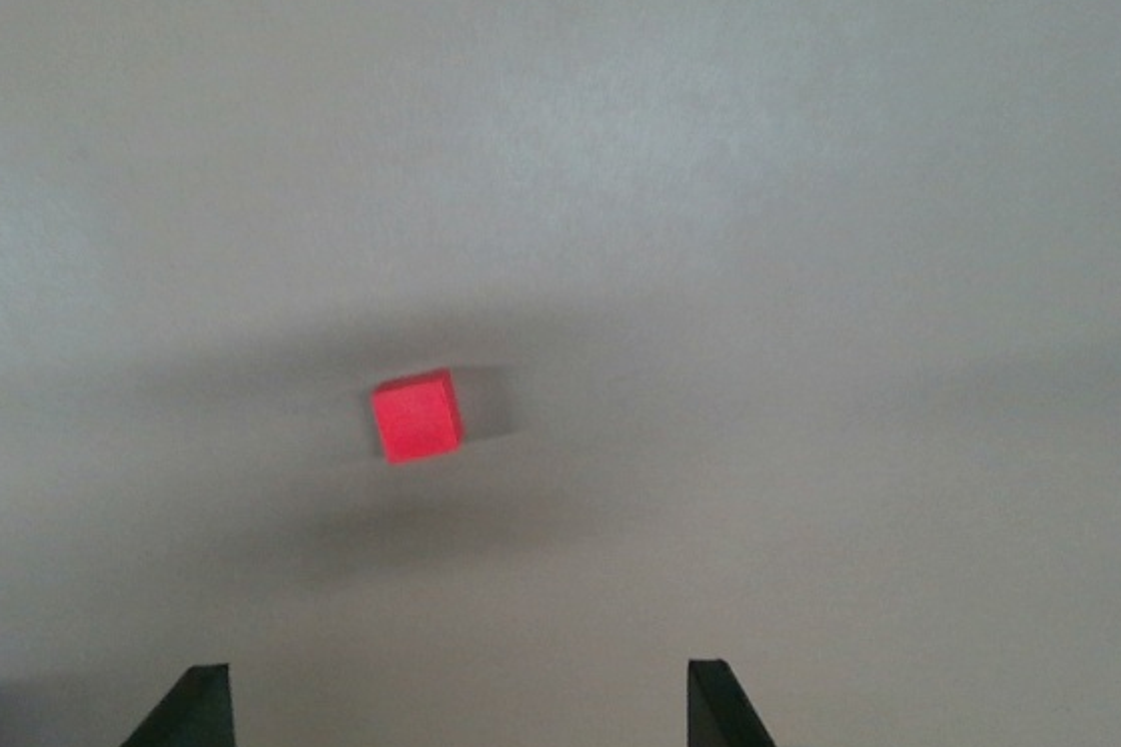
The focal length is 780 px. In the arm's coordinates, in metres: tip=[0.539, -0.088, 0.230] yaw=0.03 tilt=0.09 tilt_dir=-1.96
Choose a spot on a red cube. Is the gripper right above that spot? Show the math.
Red cube: at (415, 409)
Where the gripper would land: (501, 420)
Offset right in the image ≈ -0.041 m
Offset up in the image ≈ 0.012 m
Image right, in the arm's axes = (cos(yaw), sin(yaw)) = (cos(0.03), sin(0.03)) = (1.000, 0.030)
Image up, in the arm's axes = (-sin(yaw), cos(yaw)) = (-0.030, 1.000)
Move = offset right × image right + offset up × image up = -0.041 × (1.000, 0.030) + 0.012 × (-0.030, 1.000) = (-0.041, 0.011) m
Goal = tip + move = (0.539, -0.088) + (-0.041, 0.011) = (0.498, -0.077) m
Length of the move = √((-0.041)² + 0.011²) = 0.042 m
Lined up (within 0.02 m)? 0.042 ≥ 0.02, so no
